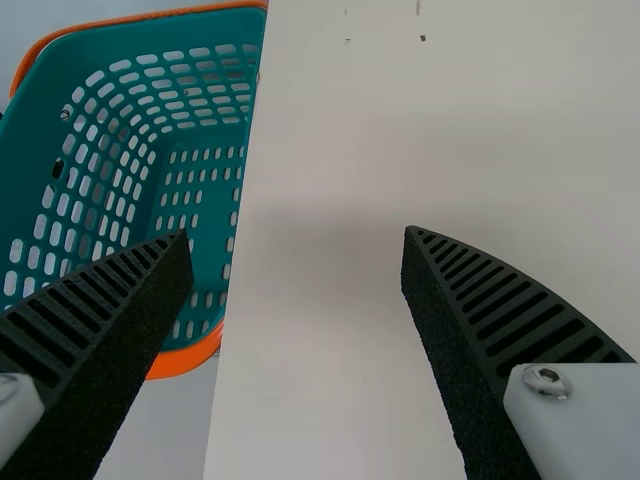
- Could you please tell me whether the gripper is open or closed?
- The gripper is open, with a wide gap between its two fingers.
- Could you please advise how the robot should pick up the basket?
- Grip it gently by its rim and lift it slowly, keeping it level.
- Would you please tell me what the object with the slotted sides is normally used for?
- It is normally used for holding and carrying items.
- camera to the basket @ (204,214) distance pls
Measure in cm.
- 53.2cm
